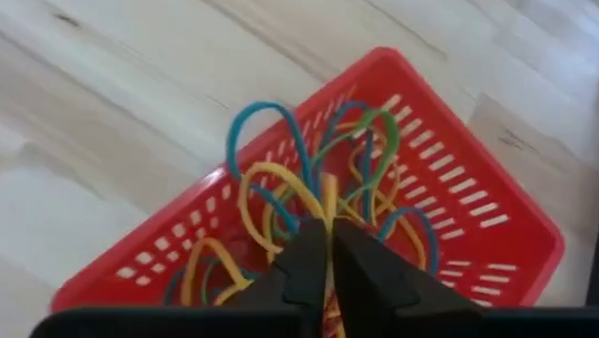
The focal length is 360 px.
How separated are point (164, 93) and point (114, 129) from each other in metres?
0.030

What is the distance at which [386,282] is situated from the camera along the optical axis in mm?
68

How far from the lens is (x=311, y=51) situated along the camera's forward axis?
0.211 m

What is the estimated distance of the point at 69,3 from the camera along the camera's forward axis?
18.0cm

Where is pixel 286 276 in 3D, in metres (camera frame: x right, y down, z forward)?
(-0.002, 0.020, 0.069)

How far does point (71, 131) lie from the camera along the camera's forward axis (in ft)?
0.537

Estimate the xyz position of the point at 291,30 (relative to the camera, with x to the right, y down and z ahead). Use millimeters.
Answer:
(-5, -81, 212)

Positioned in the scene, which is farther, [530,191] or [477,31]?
[477,31]

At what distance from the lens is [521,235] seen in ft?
0.516

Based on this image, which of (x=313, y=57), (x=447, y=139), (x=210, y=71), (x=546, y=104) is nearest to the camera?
(x=447, y=139)

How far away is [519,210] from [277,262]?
0.411ft

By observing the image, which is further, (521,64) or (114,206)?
(521,64)

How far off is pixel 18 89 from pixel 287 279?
168mm

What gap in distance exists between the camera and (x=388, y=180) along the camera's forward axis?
7.10 inches

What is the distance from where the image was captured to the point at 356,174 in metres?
0.181

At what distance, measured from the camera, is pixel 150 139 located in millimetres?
172

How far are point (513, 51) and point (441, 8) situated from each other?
0.201 feet

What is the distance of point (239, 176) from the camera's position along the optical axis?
131 mm

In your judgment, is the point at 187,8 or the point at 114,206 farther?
the point at 187,8

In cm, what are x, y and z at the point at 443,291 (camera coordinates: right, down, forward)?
(2.6, 2.2, 6.4)

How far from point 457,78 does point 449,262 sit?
12.3cm

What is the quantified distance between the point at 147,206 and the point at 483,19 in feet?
0.834

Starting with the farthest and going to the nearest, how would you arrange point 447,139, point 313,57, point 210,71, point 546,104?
point 546,104, point 313,57, point 210,71, point 447,139
